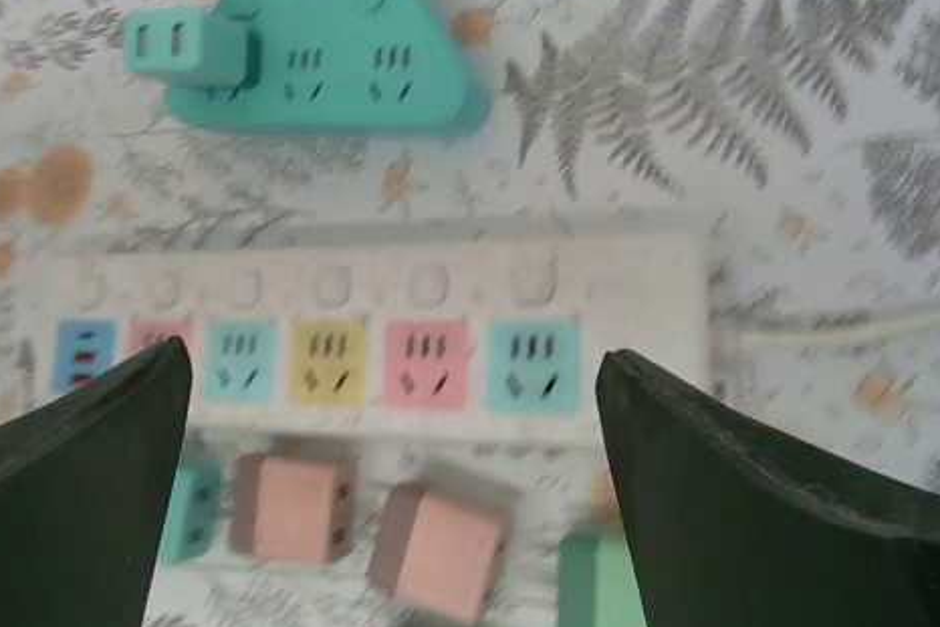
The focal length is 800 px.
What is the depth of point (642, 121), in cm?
32.5
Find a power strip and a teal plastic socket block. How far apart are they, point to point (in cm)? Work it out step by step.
Power strip: at (458, 341), depth ~ 30.4 cm
Teal plastic socket block: at (341, 35), depth ~ 34.2 cm
Gap across the image ~ 13.7 cm
Depth gap = 34.2 - 30.4 = 3.8 cm
Distance = sqrt(gap across the image**2 + depth gap**2) = sqrt(13.7**2 + 3.8**2) = 14.2 cm
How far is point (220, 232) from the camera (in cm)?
39.0
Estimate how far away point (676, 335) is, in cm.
27.6
